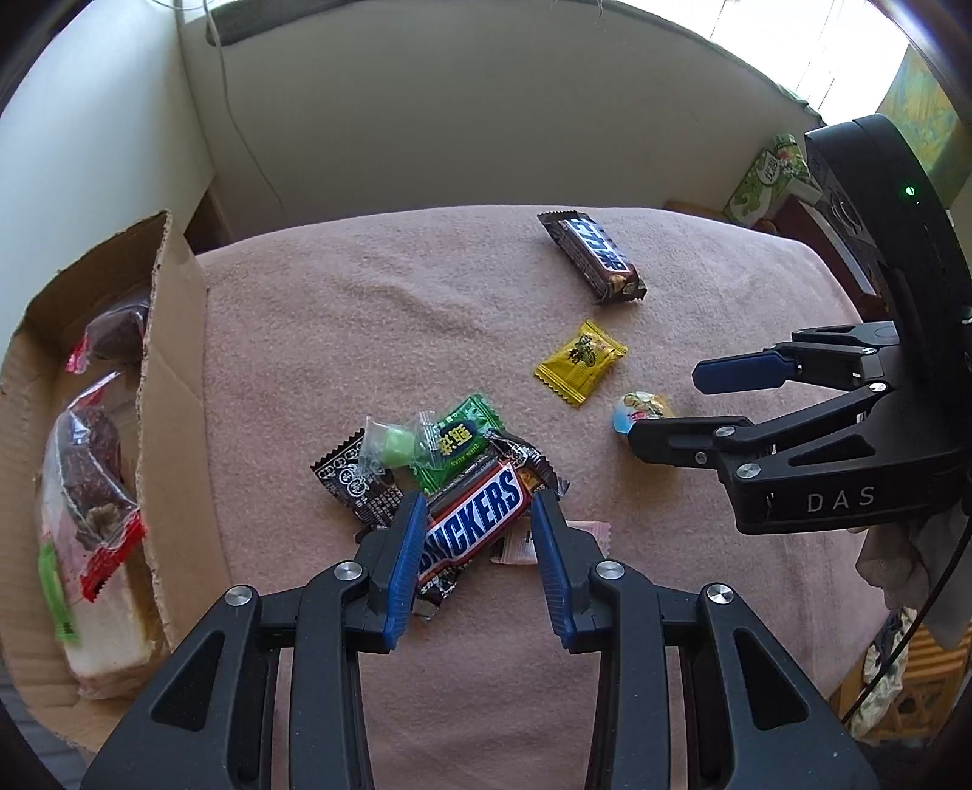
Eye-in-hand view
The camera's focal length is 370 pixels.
Would you mind estimating how wide the yellow candy is? 25 mm
Tell which is farther away: the dark chocolate bar at x=585, y=242 or the green candy packet at x=460, y=429. the dark chocolate bar
How distant is the pink cloth at x=389, y=316 from the cardboard box at x=183, y=552? 148 mm
